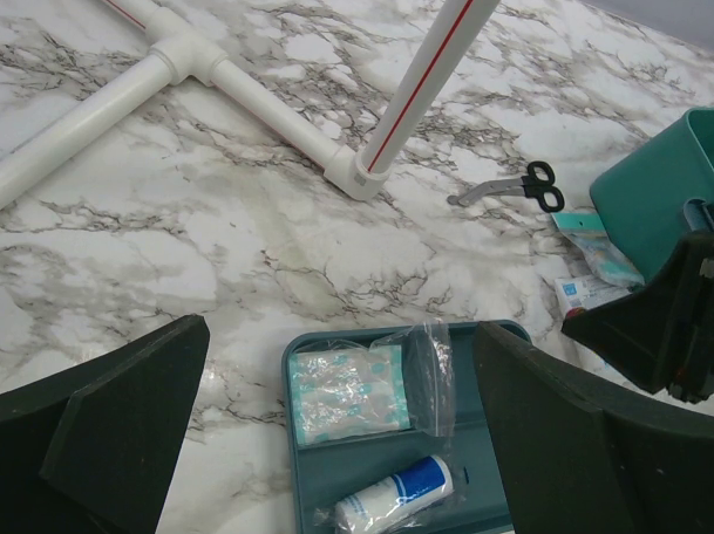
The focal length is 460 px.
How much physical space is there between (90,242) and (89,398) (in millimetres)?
294

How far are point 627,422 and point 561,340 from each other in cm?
40.6

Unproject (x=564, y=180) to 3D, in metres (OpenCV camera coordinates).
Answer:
(0.236, -0.098, 0.522)

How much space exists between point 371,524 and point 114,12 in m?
0.474

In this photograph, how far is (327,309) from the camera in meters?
0.376

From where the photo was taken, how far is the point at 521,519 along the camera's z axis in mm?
104

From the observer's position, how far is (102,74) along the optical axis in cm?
38.8

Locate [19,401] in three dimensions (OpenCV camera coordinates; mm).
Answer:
(-59, 24, 79)

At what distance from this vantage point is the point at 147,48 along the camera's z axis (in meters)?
0.410

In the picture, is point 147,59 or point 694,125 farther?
point 694,125

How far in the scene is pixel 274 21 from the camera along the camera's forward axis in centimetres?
47.0

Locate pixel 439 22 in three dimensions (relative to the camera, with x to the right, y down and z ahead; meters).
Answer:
(0.045, -0.135, 0.255)

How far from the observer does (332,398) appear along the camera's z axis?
0.342 meters

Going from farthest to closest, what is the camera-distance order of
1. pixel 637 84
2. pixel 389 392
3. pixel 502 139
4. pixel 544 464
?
pixel 637 84 → pixel 502 139 → pixel 389 392 → pixel 544 464

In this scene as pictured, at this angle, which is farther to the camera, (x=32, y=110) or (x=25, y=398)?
(x=32, y=110)

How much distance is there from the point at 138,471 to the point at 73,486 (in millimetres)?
25

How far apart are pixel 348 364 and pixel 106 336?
0.174m

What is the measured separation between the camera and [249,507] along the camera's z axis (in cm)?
30.6

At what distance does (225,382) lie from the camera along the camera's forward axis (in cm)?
33.1

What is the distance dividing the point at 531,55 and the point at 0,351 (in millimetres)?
632

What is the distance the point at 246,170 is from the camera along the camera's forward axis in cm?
39.8

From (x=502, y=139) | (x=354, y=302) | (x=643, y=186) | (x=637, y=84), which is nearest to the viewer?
(x=354, y=302)

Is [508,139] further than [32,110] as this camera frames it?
Yes
